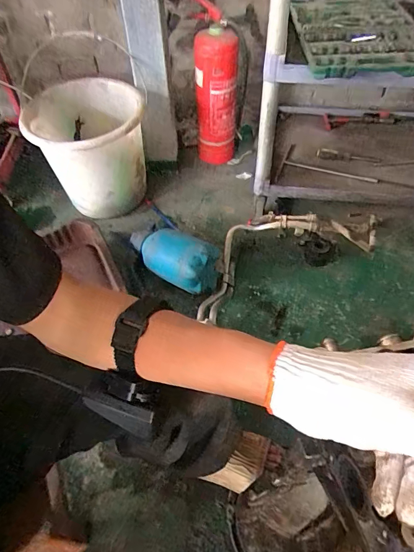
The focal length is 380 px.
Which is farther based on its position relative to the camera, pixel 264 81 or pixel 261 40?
pixel 261 40

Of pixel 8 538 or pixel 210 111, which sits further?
pixel 210 111

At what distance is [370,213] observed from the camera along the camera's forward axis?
1094 millimetres

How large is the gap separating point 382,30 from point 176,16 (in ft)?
1.892

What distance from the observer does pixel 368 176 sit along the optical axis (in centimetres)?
108.2

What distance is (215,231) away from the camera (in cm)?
112.0

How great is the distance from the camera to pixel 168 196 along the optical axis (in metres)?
1.212

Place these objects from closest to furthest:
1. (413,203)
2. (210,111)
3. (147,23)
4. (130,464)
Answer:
(130,464) < (147,23) < (413,203) < (210,111)

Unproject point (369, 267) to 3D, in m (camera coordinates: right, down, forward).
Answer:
(0.440, -0.024, 1.014)

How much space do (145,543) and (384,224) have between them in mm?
984

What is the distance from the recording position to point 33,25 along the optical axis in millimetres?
1096

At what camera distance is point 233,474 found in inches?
26.46

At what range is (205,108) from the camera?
1.171 metres

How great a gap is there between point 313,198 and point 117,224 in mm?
602

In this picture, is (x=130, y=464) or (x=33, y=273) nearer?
(x=33, y=273)

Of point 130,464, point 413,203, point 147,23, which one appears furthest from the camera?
point 413,203

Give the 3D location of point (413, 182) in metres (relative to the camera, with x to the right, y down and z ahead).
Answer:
(0.587, -0.266, 1.069)

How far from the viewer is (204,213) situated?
3.853 feet

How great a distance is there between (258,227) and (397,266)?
398 millimetres

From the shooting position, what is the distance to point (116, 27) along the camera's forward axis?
1.104 meters

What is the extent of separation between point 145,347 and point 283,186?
87.7 centimetres

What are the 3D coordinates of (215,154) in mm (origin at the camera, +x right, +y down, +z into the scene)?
(29, -416, 1281)

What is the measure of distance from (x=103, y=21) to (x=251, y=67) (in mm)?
458
